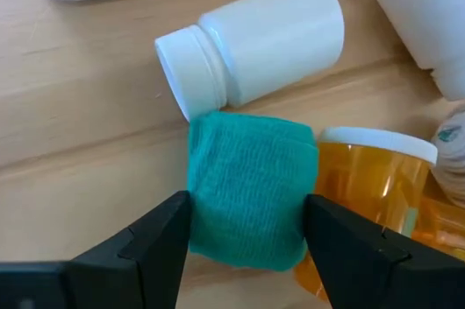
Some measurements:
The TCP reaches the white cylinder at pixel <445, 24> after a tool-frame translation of 3.6 inches right, 2.7 inches up and 1.7 inches forward.
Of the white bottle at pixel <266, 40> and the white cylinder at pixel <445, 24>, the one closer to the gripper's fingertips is the white bottle.
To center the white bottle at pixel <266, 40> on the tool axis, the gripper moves 0.3 inches right and 2.3 inches up.
